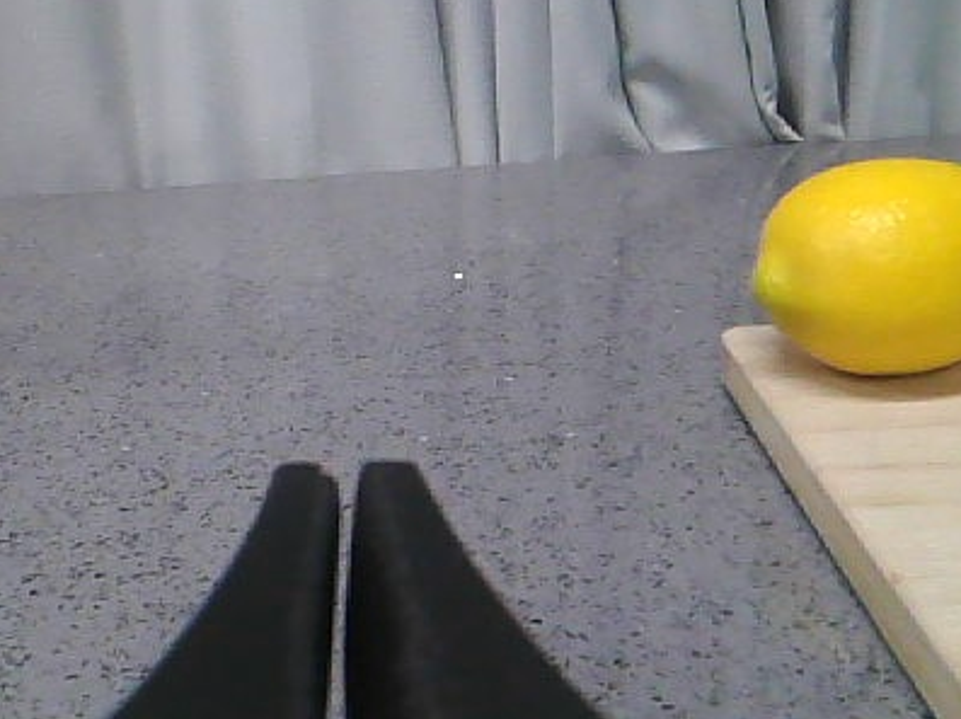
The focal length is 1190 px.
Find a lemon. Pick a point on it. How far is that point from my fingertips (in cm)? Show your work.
Where the fingertips would meet: at (343, 546), depth ≈ 11.6 cm
Lemon: at (896, 267), depth ≈ 33.1 cm
Ahead = object depth − fingertip depth = 33.1 − 11.6 = 21.5 cm
Right of the fingertips ≈ 15.2 cm
Down from the fingertips ≈ -1.6 cm
Distance = √(ahead² + right² + down²) = √(21.5² + 15.2² + (-1.6)²) = 26.4 cm
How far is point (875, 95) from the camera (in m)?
0.72
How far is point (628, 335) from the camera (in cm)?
45.9
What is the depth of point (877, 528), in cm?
28.6
